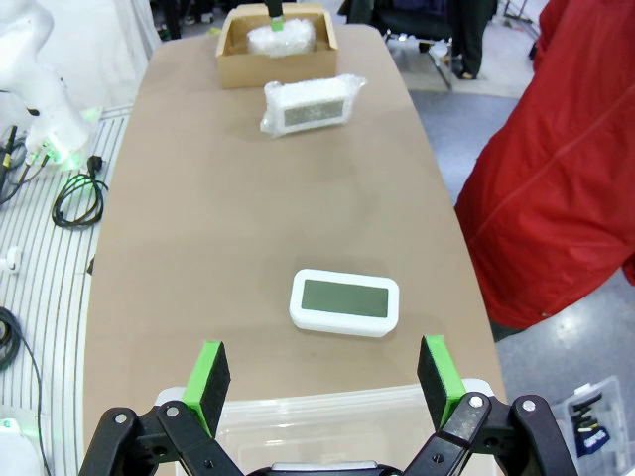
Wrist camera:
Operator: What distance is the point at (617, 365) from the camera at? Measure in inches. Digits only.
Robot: 51.9
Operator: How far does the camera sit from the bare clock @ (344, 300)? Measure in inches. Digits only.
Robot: 17.6
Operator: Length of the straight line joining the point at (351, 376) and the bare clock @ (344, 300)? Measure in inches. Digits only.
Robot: 4.0
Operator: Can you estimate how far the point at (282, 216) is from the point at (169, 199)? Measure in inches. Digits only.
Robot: 7.7
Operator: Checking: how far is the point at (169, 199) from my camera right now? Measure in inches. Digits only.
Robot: 22.3
